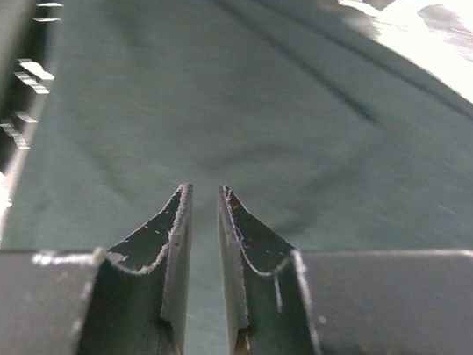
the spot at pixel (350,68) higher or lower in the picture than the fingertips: higher
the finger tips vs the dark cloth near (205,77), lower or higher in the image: lower
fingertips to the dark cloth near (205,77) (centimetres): 6.2
